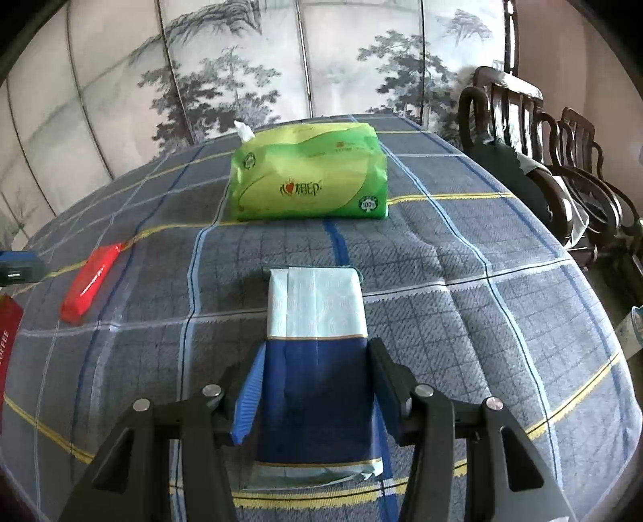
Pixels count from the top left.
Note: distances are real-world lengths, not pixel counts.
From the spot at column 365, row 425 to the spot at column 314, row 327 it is 5.1 cm.
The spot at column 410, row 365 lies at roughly 11.7 cm from the camera.
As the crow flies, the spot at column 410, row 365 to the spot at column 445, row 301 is 4.8 cm.
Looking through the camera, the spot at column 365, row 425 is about 8.4 cm away.
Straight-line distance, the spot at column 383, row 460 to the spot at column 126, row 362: 16.8 cm.
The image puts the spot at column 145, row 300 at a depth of 15.8 cm.
